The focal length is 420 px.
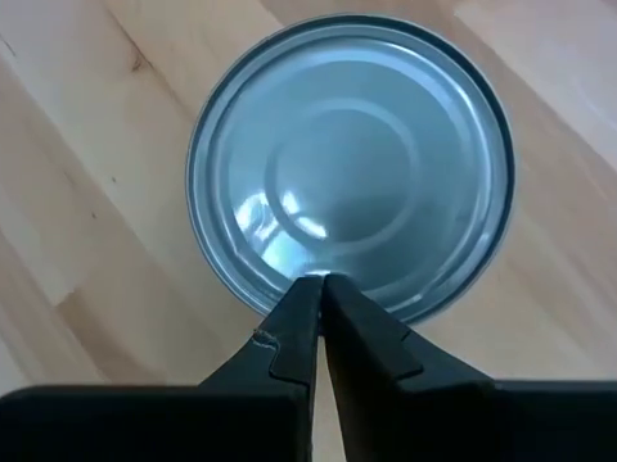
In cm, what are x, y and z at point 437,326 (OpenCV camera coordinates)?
(4.3, 3.2, 14.2)

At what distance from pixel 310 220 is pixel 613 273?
97mm

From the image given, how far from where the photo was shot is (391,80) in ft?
0.407

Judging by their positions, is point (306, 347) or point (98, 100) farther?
point (98, 100)

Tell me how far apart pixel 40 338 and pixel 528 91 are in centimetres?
19.7

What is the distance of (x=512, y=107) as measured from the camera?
0.140 meters

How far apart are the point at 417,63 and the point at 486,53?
0.033 meters

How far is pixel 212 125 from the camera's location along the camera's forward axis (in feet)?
0.405

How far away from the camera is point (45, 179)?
15.7 cm

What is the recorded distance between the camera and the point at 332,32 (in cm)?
12.3

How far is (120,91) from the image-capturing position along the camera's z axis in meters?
0.154

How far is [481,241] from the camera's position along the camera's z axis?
12.3cm

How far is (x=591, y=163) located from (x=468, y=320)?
0.063 metres

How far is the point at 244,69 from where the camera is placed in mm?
121

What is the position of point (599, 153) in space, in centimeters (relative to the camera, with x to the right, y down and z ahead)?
(9.2, -2.5, 13.7)

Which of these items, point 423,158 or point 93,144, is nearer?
point 423,158
